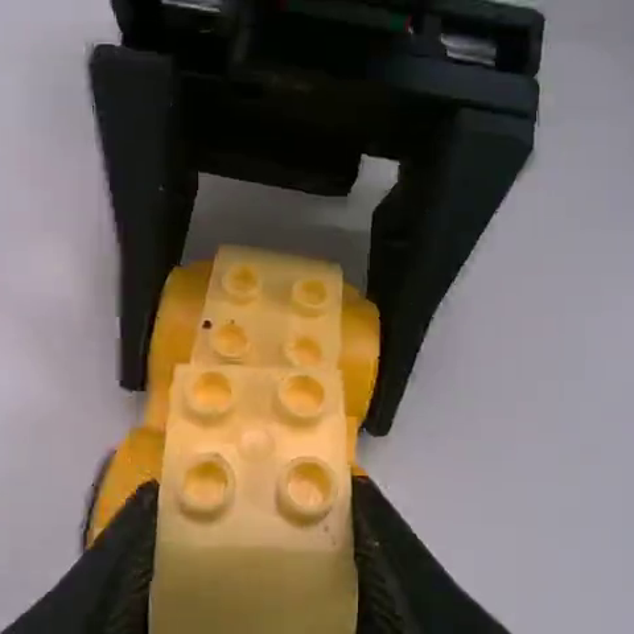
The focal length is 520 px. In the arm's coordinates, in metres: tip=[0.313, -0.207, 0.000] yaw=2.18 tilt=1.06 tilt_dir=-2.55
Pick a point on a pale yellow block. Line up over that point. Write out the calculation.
Pale yellow block: pixel (256, 583)
Where the gripper would land: (255, 509)
Error right in the image ~ 0.000 m
Error up in the image ~ -0.014 m
Image right, in the arm's axes = (cos(yaw), sin(yaw)) = (cos(2.18), sin(2.18)) = (-0.572, 0.820)
Image up, in the arm's axes = (-sin(yaw), cos(yaw)) = (-0.820, -0.572)
Move = error right * image right + error up * image up = 0.000 * (-0.572, 0.820) + (-0.014) * (-0.820, -0.572) = (0.011, 0.008) m
New position = tip + move = (0.313, -0.207) + (0.011, 0.008) = (0.324, -0.199) m
Distance to move = sqrt(0.011**2 + 0.008**2) = 0.014 m
Lined up to begin with (within 0.02 m)? 0.014 < 0.02, so yes
